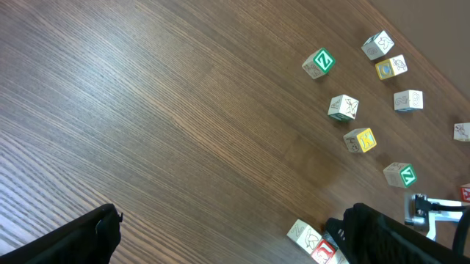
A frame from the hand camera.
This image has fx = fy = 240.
Query: If arms enter from the left and right edges of the photo and the nearer arm always does the grasp, should the left arm take the neighbour cube at 379,44?
Result: no
Query: In which direction, right or left, would the neighbour cube at 379,44 travel across the frame if it were taken away from the middle?
Result: right
Query: Suppose the wrist-camera picture is spun 180 degrees. Of the neighbour cube at 379,44 or the pale cube at 343,105, which ends up closer to the image's bottom?
Result: the neighbour cube
Query: If the robot collected items in top-down order as shown in the photo, which of the neighbour cube at 379,44 or the pale cube at 343,105 would be collected earlier?
Result: the neighbour cube
Query: From the camera's view, if the gripper moved a little rightward, would the space between it and the pale cube at 343,105 get larger or smaller?
Result: smaller
